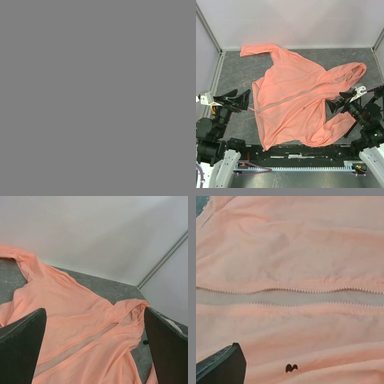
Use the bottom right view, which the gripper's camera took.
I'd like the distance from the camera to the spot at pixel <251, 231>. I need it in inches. 21.6 in
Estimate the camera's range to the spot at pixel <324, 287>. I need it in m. 0.451 m
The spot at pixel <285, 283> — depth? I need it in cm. 47.7 cm
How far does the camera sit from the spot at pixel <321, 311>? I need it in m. 0.429 m
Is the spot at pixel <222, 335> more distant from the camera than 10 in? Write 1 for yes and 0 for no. 1
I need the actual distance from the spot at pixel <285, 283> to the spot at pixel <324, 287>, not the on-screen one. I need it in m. 0.055 m
